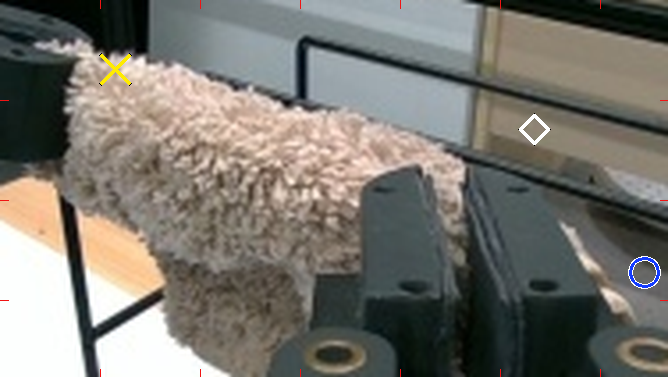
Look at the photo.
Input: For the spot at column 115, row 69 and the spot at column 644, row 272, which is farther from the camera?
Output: That's the spot at column 644, row 272.
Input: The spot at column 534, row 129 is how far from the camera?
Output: Somewhere near 1518mm.
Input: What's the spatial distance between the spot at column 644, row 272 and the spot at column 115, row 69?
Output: Estimated: 1722mm.
